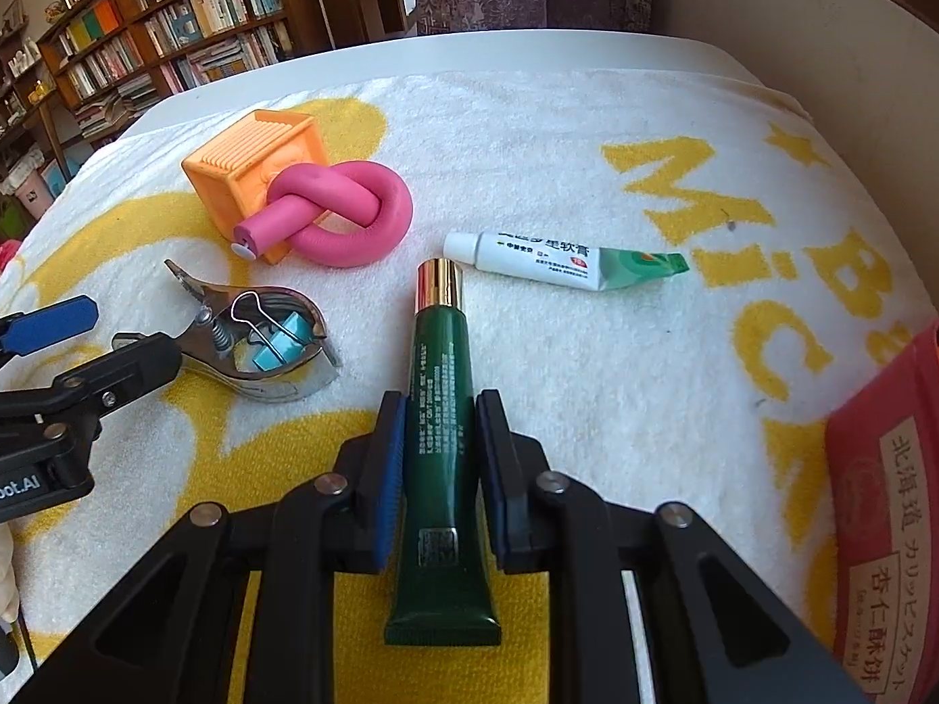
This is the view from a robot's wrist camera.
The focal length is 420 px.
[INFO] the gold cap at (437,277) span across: 1.5 cm
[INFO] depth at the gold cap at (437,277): 14.8 cm
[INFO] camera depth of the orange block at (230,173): 15.0 cm
